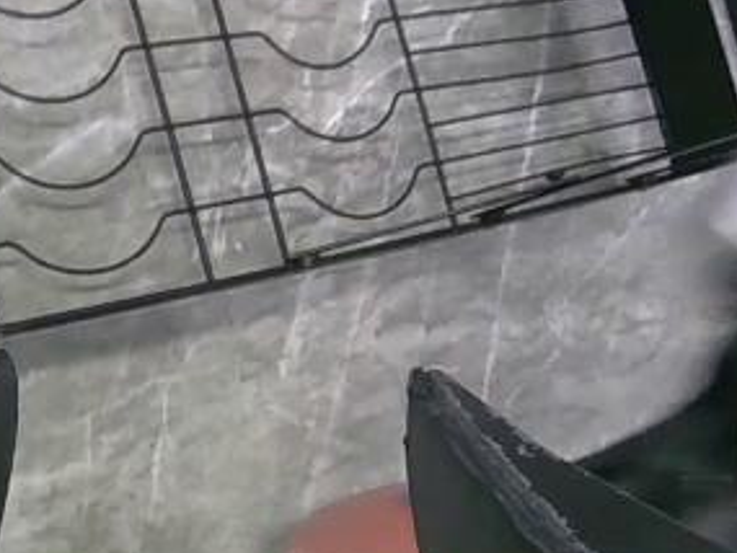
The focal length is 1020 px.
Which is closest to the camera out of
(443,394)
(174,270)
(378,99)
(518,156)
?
(443,394)

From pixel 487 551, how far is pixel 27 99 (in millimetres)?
330

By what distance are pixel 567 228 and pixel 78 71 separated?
0.266 metres

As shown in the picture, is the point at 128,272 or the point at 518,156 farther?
the point at 518,156

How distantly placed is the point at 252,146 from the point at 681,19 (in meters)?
0.240

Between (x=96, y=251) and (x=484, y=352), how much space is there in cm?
19.8

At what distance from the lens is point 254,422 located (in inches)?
17.03

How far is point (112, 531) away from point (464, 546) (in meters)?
0.306

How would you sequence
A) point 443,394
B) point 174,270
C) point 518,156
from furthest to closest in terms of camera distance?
point 518,156
point 174,270
point 443,394

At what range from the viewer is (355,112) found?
47.5 cm

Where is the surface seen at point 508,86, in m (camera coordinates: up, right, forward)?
(0.098, 0.071, 0.532)

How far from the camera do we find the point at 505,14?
53.9cm

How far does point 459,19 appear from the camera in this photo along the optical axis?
522 mm

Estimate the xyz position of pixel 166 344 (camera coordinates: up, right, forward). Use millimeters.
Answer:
(-29, -85, 418)

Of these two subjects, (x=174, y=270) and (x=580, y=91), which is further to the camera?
(x=580, y=91)

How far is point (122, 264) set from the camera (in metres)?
0.387

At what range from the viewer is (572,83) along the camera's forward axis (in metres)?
0.555

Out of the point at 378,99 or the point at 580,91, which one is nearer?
the point at 378,99

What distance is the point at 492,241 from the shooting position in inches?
20.21

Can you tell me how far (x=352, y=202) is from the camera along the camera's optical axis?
473mm

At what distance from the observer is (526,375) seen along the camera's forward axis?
51.1 cm

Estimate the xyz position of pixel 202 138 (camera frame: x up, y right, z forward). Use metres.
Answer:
(0.059, -0.071, 0.426)

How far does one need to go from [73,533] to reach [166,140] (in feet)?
0.536
